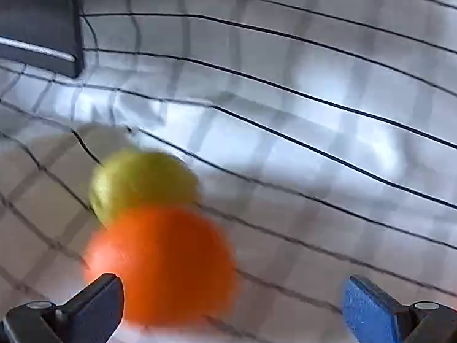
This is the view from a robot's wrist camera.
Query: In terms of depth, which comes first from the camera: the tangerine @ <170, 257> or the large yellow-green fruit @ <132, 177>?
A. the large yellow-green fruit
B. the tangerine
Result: B. the tangerine
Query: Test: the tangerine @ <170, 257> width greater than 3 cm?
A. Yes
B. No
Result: A. Yes
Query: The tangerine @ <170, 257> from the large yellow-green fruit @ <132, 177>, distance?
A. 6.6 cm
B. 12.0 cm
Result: A. 6.6 cm
